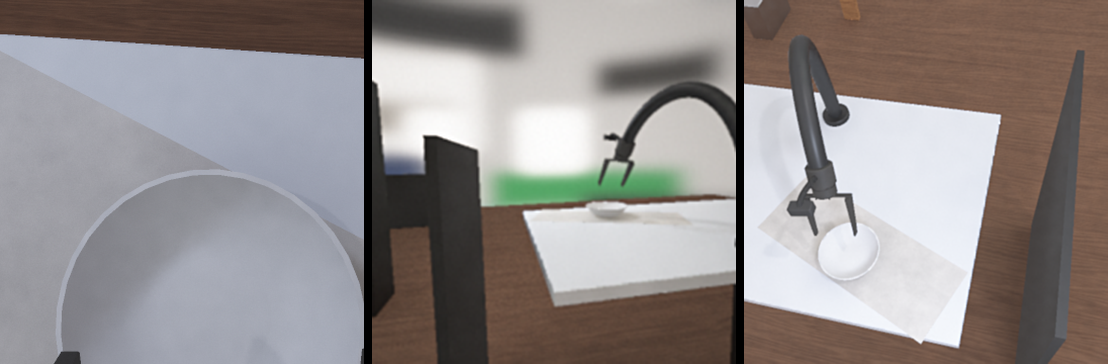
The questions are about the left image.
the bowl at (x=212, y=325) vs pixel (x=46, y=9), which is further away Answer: pixel (x=46, y=9)
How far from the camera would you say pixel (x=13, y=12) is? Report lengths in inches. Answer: Roughly 47.0 inches.
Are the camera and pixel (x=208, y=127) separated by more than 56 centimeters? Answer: no
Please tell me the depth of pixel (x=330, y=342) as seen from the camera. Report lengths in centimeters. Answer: Maybe 25.8 centimeters.
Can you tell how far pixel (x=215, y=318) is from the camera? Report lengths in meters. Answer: That's 0.288 meters.
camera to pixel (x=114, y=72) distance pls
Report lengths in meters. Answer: About 0.331 meters.
